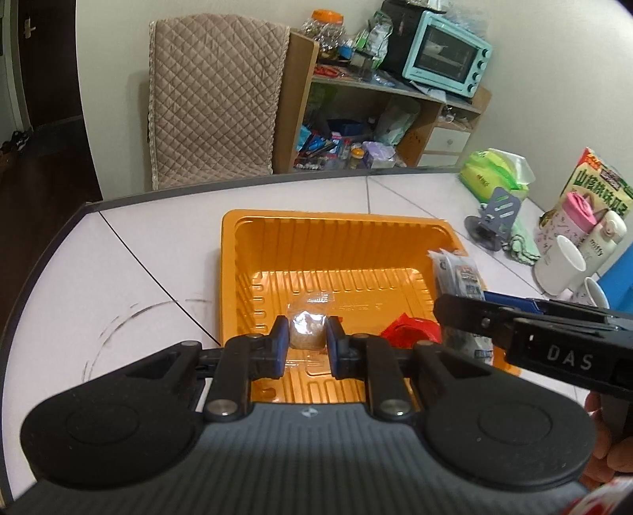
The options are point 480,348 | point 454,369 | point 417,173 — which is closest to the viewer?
point 454,369

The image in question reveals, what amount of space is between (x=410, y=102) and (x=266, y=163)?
65.8 centimetres

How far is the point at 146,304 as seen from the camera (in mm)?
268

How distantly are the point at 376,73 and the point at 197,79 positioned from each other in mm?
639

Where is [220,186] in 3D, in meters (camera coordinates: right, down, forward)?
(-0.132, -0.095, 0.415)

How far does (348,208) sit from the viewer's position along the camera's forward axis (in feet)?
1.435

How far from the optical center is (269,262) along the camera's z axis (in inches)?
12.66

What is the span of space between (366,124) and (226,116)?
0.684m

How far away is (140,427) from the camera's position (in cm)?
4.7

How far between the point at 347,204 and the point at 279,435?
0.413 m

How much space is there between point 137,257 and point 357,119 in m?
1.249

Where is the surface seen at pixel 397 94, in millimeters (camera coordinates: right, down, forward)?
(390, -696, 1146)

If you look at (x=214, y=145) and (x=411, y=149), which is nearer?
(x=214, y=145)

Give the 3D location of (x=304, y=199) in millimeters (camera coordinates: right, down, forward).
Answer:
(-8, -76, 432)

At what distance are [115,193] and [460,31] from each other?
1641mm

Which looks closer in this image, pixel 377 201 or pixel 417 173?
pixel 377 201

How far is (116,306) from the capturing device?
256 mm

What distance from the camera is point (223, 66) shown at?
29.55 inches

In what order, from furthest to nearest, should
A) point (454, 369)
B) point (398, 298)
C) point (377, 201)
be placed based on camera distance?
1. point (377, 201)
2. point (398, 298)
3. point (454, 369)

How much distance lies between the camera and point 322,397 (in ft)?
0.804

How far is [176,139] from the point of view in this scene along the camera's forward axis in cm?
84.8

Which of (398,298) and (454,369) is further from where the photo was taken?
(398,298)

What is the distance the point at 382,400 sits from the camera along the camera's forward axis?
0.205 ft
